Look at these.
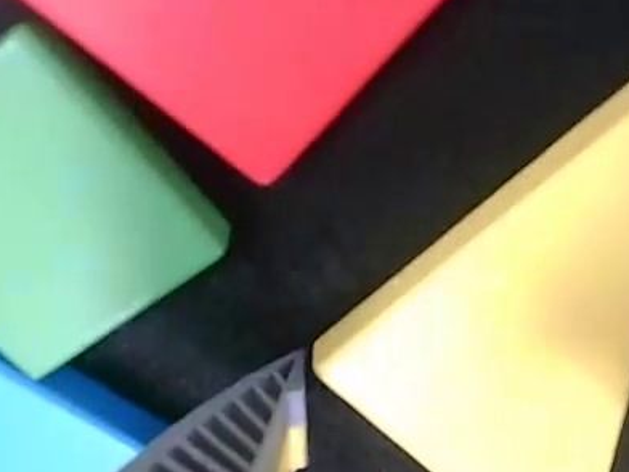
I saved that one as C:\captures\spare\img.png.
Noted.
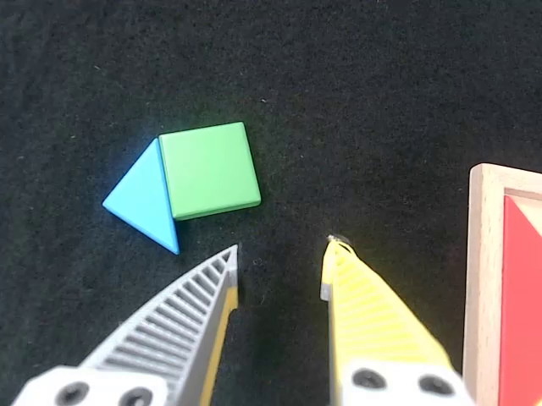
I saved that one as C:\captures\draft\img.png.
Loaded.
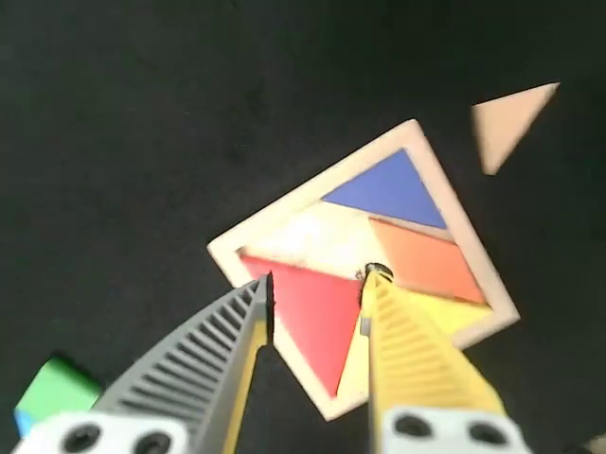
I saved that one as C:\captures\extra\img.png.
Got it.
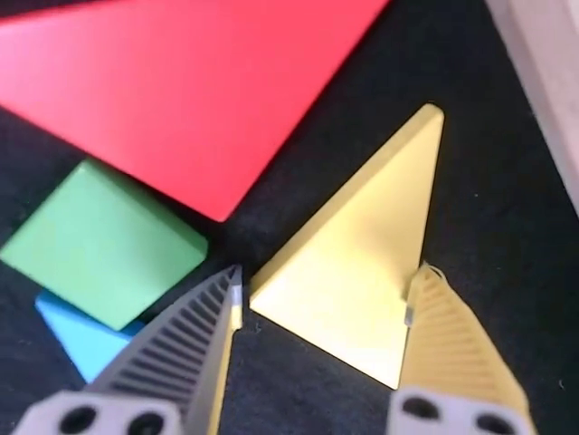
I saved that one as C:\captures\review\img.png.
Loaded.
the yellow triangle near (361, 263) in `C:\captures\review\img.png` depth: 11.8 cm
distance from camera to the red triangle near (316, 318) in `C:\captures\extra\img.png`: 23.0 cm
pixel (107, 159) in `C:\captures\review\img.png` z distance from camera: 9.3 cm
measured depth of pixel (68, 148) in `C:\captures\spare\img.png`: 9.4 cm
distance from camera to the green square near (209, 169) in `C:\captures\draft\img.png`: 15.3 cm
